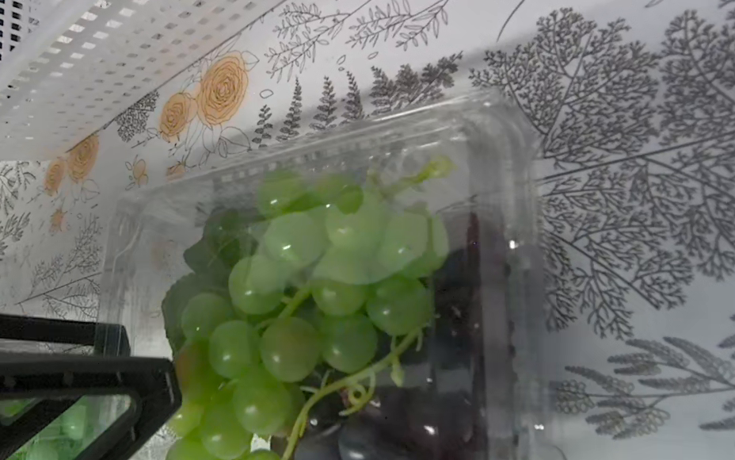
The distance from the camera to the spot at [544, 398] is 8 inches.
The distance from the camera to the spot at [670, 157] is 8 inches.
The distance from the camera to the spot at [622, 54] is 8 inches.
The distance from the camera to the spot at [13, 369] is 5 inches.
The distance from the camera to the spot at [382, 136] is 9 inches.
The distance from the camera to the spot at [20, 154] is 13 inches.
The range from the camera to the spot at [360, 350] is 7 inches.
